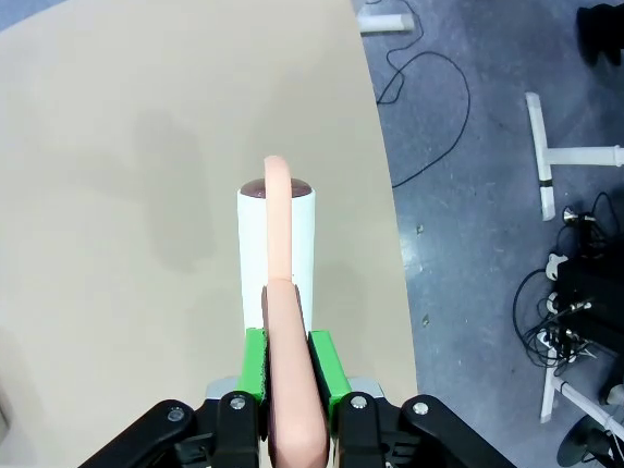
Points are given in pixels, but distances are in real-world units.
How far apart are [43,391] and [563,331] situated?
1572 mm

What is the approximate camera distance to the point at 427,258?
120.7 cm

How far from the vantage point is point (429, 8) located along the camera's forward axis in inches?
43.39

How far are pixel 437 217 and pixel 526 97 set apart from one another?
556 millimetres

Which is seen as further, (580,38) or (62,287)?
(580,38)

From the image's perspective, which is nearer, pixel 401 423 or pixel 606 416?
pixel 401 423

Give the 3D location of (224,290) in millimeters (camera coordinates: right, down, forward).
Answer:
(-84, 54, 371)

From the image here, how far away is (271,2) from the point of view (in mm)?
339

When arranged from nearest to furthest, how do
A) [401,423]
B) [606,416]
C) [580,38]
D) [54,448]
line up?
1. [401,423]
2. [54,448]
3. [606,416]
4. [580,38]

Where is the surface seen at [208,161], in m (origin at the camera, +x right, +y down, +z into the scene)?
(-0.095, -0.067, 0.353)

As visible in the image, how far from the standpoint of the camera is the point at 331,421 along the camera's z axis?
107 millimetres

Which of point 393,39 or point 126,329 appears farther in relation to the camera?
point 393,39

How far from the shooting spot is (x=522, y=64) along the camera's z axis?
116.4cm

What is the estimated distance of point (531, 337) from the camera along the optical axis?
1.308 m

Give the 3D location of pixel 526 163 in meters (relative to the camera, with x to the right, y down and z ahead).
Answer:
(0.740, -0.247, 1.212)

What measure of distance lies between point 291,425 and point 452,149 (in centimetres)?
120.1

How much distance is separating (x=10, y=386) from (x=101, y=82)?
0.373 metres

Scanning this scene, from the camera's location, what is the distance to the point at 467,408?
1.313m

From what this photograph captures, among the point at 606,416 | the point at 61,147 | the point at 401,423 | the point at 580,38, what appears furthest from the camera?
the point at 580,38

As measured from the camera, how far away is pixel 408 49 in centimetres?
111.3

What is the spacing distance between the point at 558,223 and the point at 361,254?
4.030 feet

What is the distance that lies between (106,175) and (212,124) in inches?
4.54

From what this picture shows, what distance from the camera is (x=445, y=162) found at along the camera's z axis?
46.22 inches
